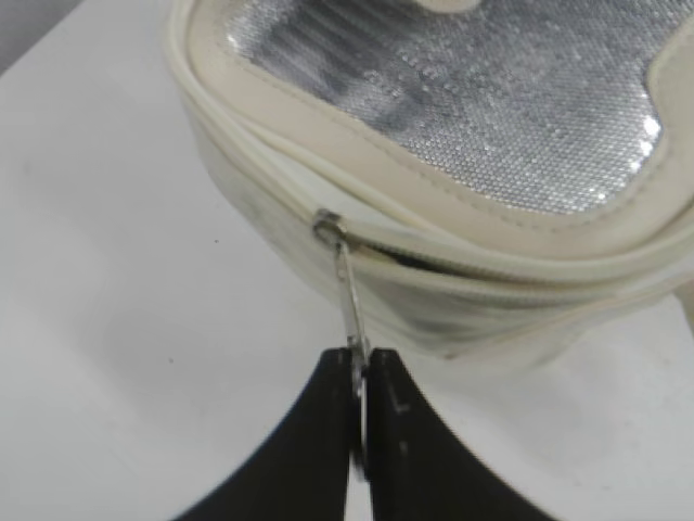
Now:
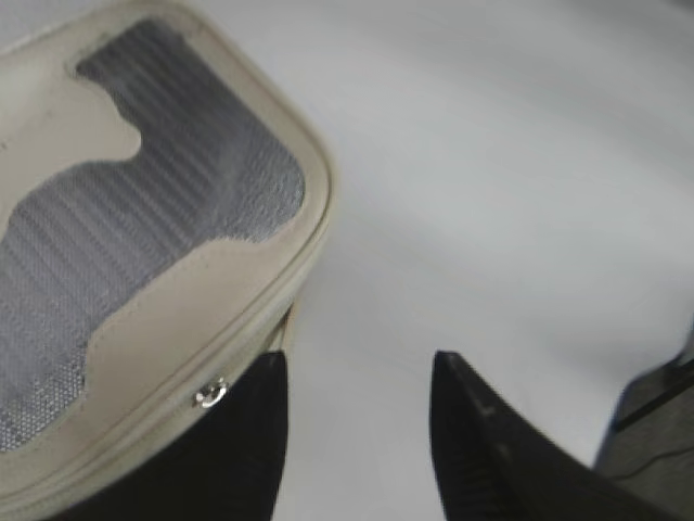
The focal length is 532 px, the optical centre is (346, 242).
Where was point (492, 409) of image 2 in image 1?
on the gripper
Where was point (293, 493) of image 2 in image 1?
[680, 317]
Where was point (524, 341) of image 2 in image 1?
out of view
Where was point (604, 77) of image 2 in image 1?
out of view
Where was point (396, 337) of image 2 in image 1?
out of view
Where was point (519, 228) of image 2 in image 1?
out of view
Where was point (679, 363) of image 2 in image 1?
out of view
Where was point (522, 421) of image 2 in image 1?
on the gripper
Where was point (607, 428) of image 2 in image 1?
out of view
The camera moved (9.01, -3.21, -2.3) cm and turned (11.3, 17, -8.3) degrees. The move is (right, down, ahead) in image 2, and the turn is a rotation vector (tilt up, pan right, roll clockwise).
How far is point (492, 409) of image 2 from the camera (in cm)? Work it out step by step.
Same point in image 1: it moves with the camera, so can't triangulate
Depth by eye ≈ 9.1 cm
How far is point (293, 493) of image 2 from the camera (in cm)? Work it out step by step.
Same point in image 1: (680, 317)
Lens distortion: small
Without the rotation = (680, 317) rotated by (-11.3, -17, 8.3) degrees = (481, 446)
Shift in x = 481 − 293 = 188 px
Pixels from centre = 481 − 346 = 135 px
Depth = (focal length × move right − pixels from centre × move ahead) / shift = (532 × 9.01 − 135 × (-2.3)) / 188 = (4793.32 − (-310.5)) / 188 = 5103.82 / 188 = 27.1 cm
